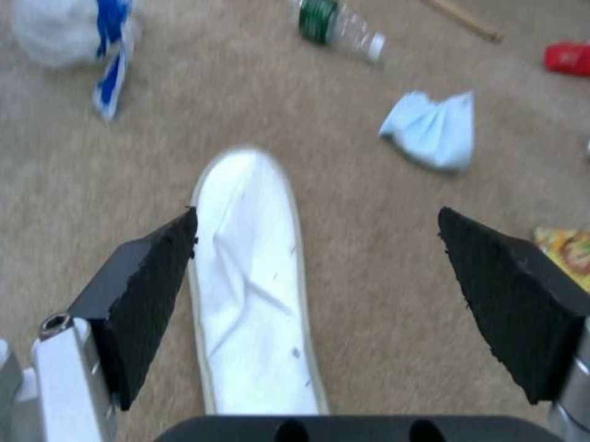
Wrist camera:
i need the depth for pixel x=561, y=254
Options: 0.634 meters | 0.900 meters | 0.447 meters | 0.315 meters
0.315 meters
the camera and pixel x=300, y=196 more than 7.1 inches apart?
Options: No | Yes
Yes
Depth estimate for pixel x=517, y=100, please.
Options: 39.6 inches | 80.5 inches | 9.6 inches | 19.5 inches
19.5 inches
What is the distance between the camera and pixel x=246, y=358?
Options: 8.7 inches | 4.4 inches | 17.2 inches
8.7 inches
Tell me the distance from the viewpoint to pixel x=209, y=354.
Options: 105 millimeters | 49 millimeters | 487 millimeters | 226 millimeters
226 millimeters
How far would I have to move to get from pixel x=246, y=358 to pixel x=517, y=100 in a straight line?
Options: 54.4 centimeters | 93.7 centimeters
54.4 centimeters
